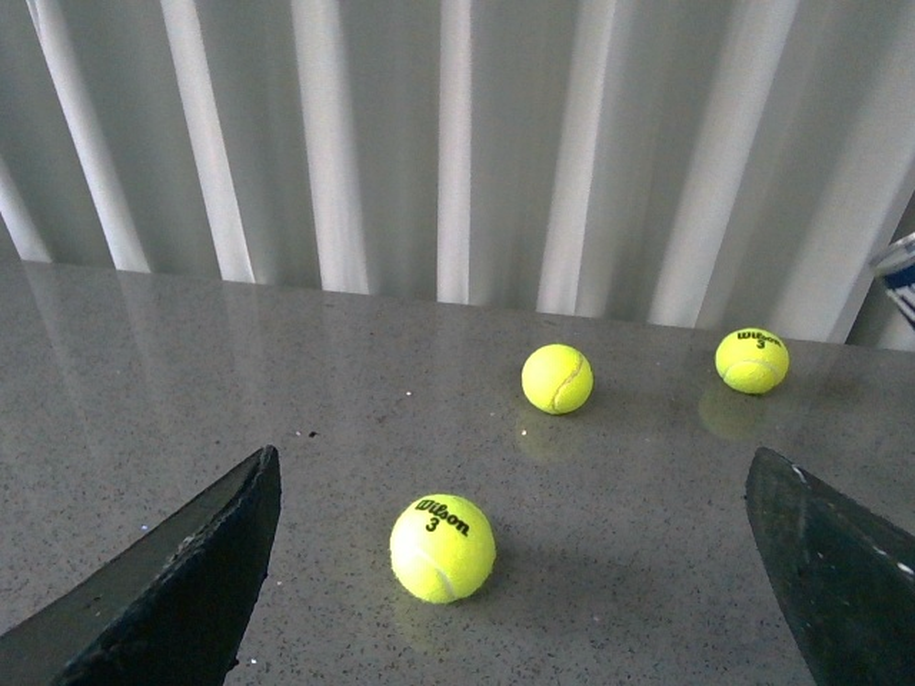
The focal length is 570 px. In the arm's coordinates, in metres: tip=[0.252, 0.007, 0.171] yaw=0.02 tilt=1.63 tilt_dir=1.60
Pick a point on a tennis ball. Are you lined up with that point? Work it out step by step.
Tennis ball: at (442, 548)
Spot straight below the gripper: below the image
Offset right in the image ≈ -0.013 m
Offset up in the image ≈ 0.173 m
Image right, in the arm's axes = (cos(yaw), sin(yaw)) = (cos(0.02), sin(0.02)) = (1.000, 0.020)
Image up, in the arm's axes = (-sin(yaw), cos(yaw)) = (-0.020, 1.000)
Move = offset right × image right + offset up × image up = -0.013 × (1.000, 0.020) + 0.173 × (-0.020, 1.000) = (-0.016, 0.173) m
New position = tip + move = (0.252, 0.007) + (-0.016, 0.173) = (0.236, 0.180) m
Length of the move = √((-0.016)² + 0.173²) = 0.174 m
Lined up (within 0.02 m)? 0.174 ≥ 0.02, so no
